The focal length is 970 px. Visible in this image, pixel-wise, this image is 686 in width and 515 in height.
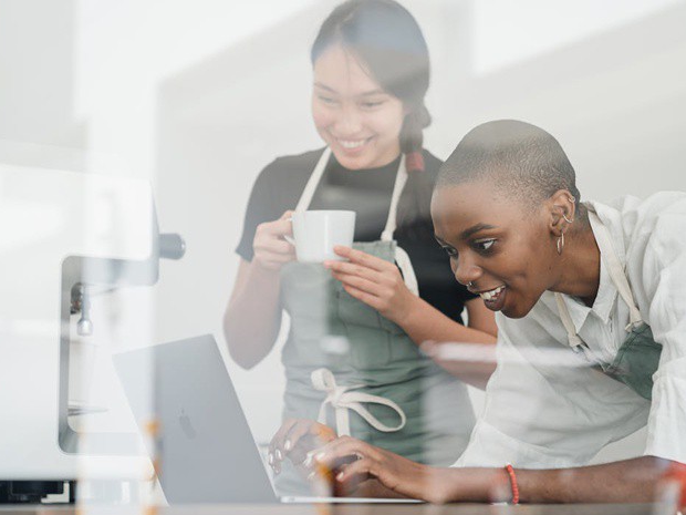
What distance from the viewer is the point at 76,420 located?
117cm

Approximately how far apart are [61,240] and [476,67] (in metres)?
0.81

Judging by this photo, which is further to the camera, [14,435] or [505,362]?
[505,362]

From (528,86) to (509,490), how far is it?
70 cm

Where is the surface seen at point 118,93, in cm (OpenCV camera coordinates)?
(-34, -25, 149)

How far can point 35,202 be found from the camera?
1.13 meters

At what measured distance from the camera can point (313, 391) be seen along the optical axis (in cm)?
151

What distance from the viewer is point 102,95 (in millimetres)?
1475

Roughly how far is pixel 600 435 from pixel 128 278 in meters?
0.76

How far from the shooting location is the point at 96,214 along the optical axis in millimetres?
1158

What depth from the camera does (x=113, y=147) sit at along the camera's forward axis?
4.75ft

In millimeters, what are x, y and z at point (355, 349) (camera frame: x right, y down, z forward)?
(20, 145, 1521)

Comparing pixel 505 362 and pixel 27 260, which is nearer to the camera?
pixel 27 260

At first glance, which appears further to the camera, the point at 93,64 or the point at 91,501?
the point at 93,64

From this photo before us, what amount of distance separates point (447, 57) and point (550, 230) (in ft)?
1.25

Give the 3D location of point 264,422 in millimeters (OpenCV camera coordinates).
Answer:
(-117, 247, 1453)

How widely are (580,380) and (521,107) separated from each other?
46cm

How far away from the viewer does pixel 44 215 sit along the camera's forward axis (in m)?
1.13

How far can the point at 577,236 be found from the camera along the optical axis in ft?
4.70

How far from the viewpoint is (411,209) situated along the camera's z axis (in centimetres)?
153

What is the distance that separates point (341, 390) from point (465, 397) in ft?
0.65
